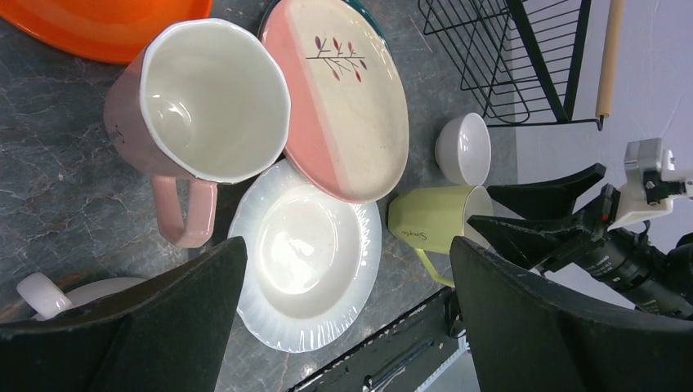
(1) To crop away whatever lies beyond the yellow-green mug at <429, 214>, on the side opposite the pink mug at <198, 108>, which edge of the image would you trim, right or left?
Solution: right
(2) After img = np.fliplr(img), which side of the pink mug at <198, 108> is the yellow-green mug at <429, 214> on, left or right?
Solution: left
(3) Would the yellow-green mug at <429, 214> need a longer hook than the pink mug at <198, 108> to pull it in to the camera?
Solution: yes
